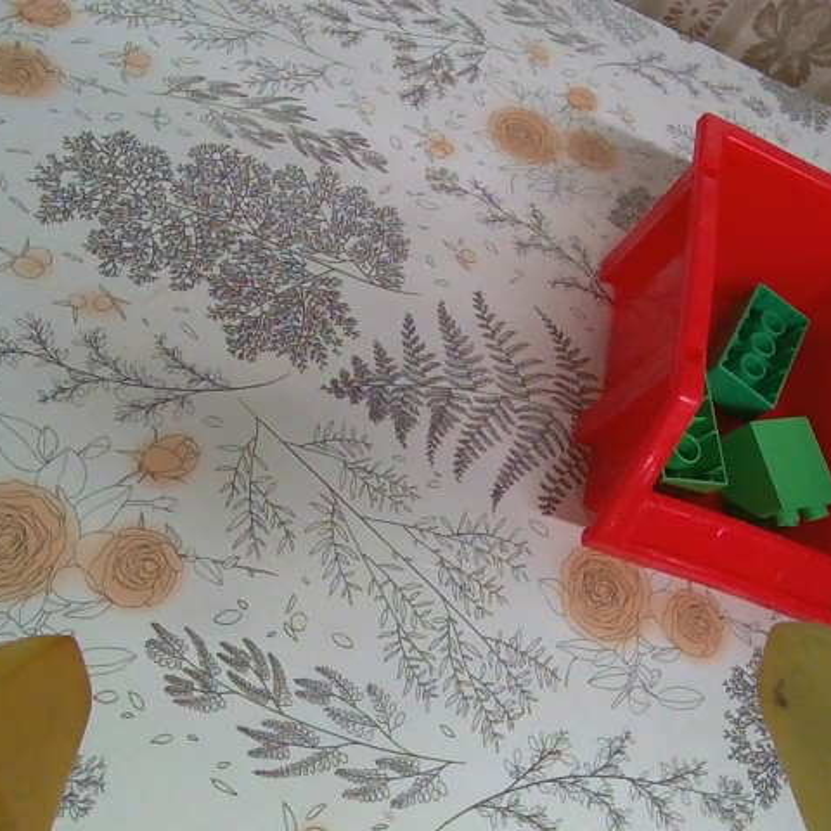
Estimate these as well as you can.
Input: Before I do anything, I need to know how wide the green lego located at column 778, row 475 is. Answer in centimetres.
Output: about 4.4 centimetres
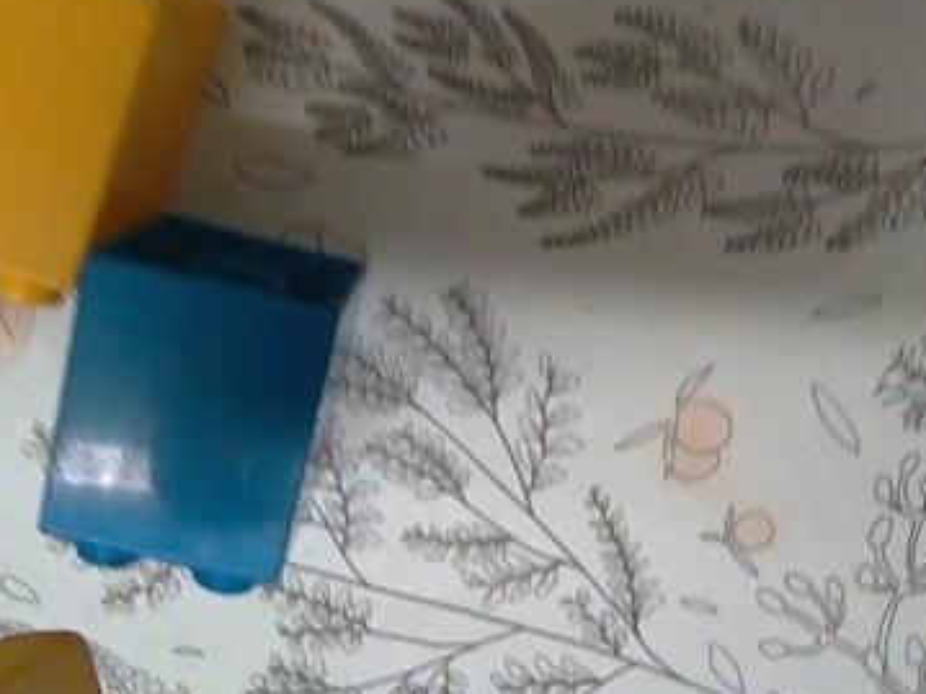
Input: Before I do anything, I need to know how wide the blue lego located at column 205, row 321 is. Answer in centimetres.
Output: about 3.1 centimetres
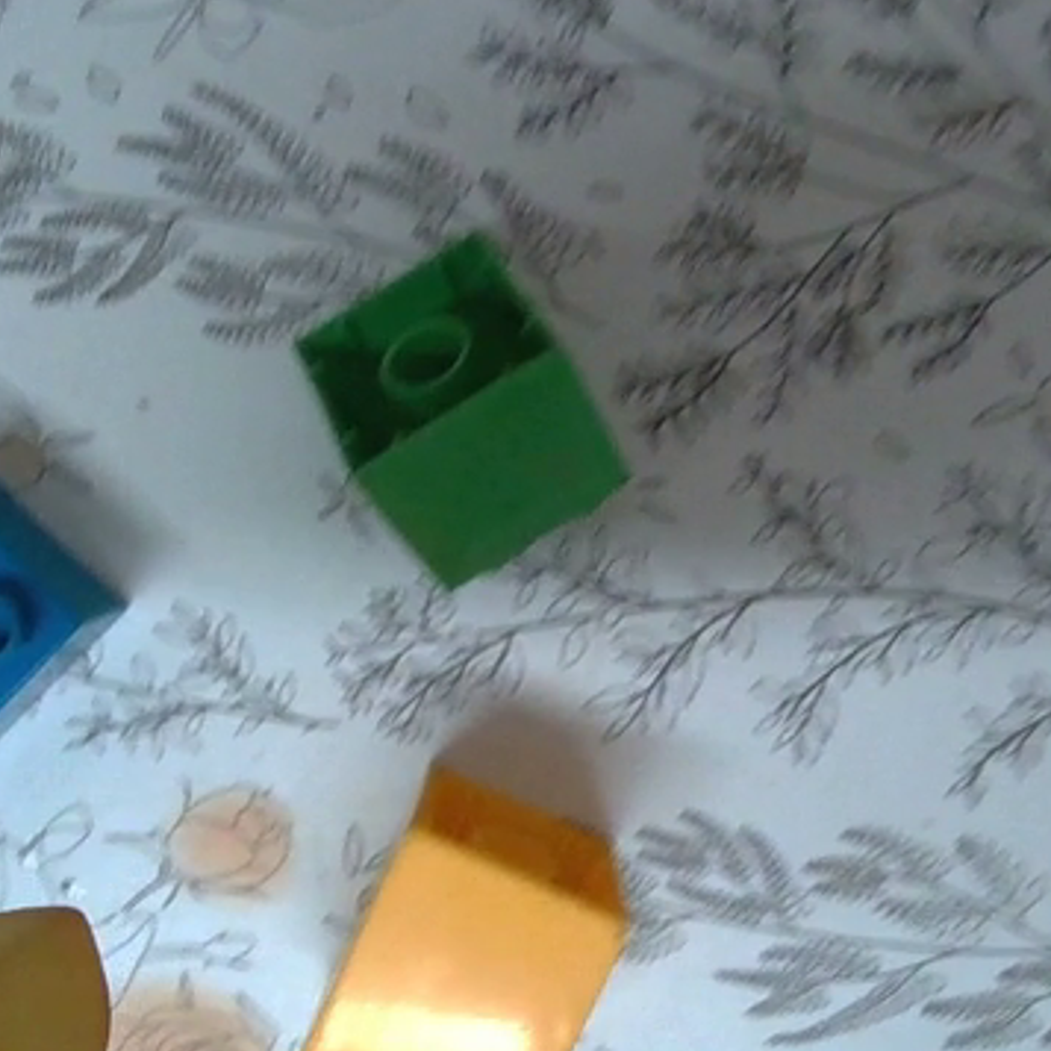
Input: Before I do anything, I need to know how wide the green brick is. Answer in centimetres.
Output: about 3.0 centimetres
